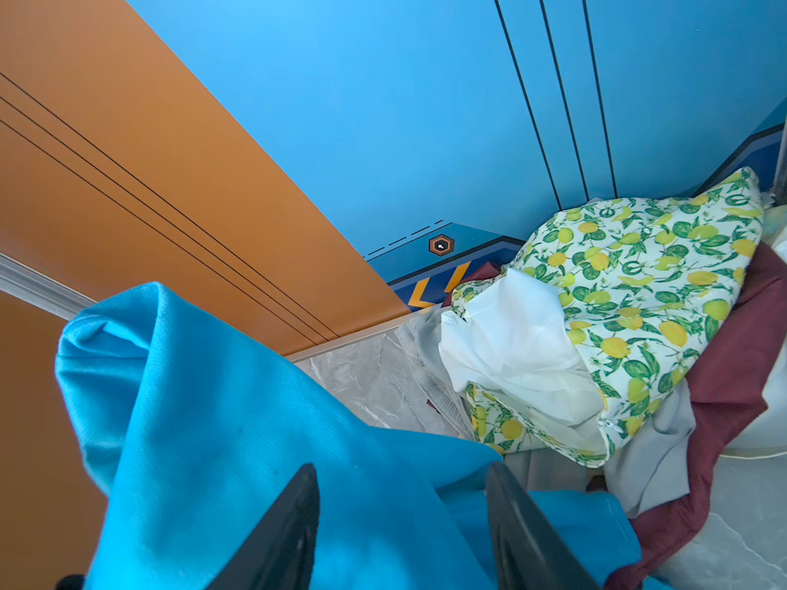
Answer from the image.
Estimate the distance from the fingertips to the maroon garment at (x=729, y=373). Give it in cm. Answer: 36.7
Is the cloth at (x=646, y=470) positioned to the left or right of the gripper in this frame? Answer: right
What's the left-right separation from the fingertips to the lemon-print fabric at (x=646, y=263) in cm? Answer: right by 28.1
By how much should the gripper move forward to bring its tips level with the cloth at (x=646, y=470) in cm? Answer: 14.5
Moving forward 65 cm along where it's aimed, does the hand stay short of the lemon-print fabric at (x=646, y=263)? Answer yes or no. Answer: no
